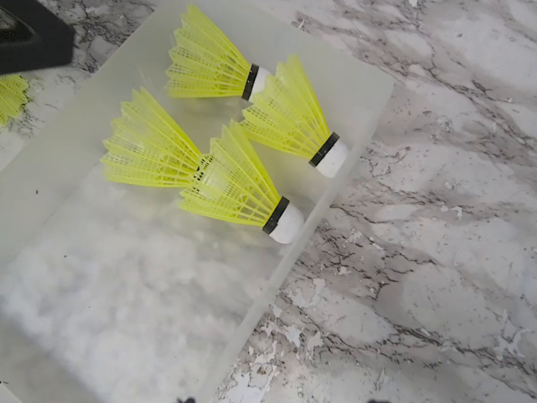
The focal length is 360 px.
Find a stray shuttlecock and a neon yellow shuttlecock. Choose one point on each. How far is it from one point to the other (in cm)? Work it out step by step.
Stray shuttlecock: pixel (283, 119), depth ≈ 23.3 cm
Neon yellow shuttlecock: pixel (230, 192), depth ≈ 21.4 cm
Difference across the image ≈ 5.6 cm
Depth difference = 23.3 − 21.4 = 1.9 cm
Straight-line distance = √(difference across the image² + depth difference²) = √(5.6² + 1.9²) = 5.9 cm
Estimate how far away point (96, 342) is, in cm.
23.1
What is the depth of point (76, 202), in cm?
26.2
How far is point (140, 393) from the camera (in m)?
0.221
